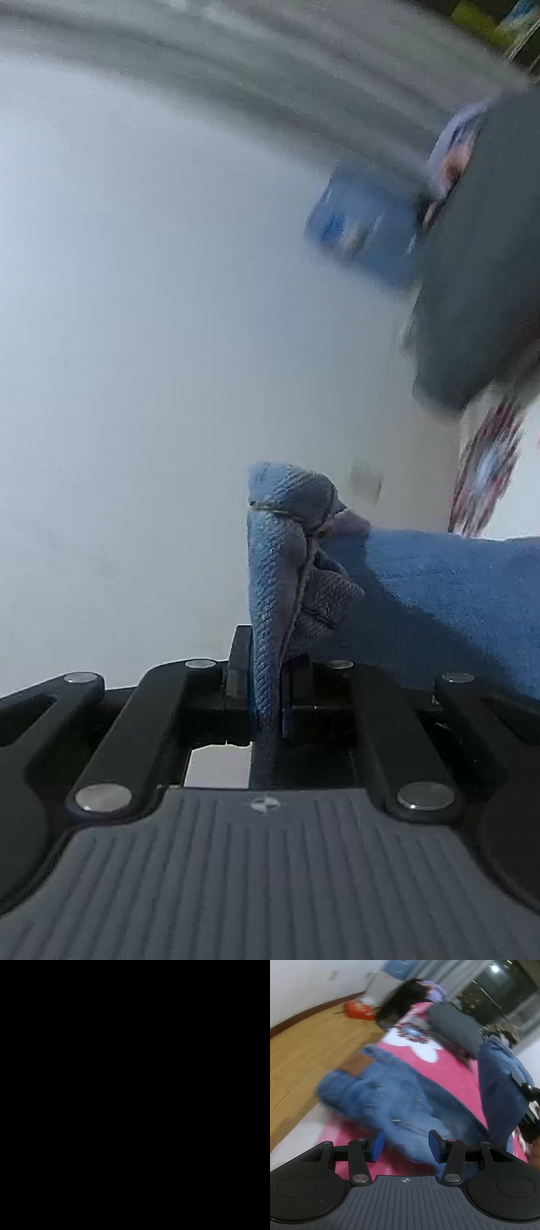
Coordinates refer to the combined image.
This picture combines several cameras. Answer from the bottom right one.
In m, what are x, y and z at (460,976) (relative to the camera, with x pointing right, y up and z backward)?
(0.582, 1.245, -1.207)

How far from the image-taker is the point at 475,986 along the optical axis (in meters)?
2.390

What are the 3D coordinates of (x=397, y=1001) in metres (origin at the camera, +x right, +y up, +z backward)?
(-0.066, 0.750, -1.092)

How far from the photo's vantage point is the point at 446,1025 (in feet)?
1.569

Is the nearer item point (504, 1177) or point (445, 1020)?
point (504, 1177)

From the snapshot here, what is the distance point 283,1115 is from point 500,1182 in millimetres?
751

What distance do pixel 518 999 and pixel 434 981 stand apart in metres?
2.549

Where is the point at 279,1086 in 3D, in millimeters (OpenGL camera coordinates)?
(-601, 45, -564)

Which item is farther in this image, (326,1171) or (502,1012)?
(502,1012)

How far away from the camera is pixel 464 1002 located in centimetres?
270.5

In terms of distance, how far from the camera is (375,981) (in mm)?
1226

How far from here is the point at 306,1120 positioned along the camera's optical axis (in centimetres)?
17.5

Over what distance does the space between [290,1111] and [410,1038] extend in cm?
59.0

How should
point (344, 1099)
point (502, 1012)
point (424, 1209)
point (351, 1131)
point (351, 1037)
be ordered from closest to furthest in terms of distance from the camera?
point (424, 1209) → point (344, 1099) → point (351, 1131) → point (351, 1037) → point (502, 1012)

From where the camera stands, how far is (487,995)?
246.0 cm

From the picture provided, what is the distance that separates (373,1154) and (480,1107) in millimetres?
476

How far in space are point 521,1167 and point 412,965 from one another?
1.735 meters

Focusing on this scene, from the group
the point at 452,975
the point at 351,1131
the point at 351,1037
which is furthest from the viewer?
the point at 452,975

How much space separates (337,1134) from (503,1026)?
2714 millimetres

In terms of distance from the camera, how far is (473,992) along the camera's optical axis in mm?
2504

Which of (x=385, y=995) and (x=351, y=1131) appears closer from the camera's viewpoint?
(x=351, y=1131)

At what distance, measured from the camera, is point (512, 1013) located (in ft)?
8.274

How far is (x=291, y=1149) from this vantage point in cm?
14.6
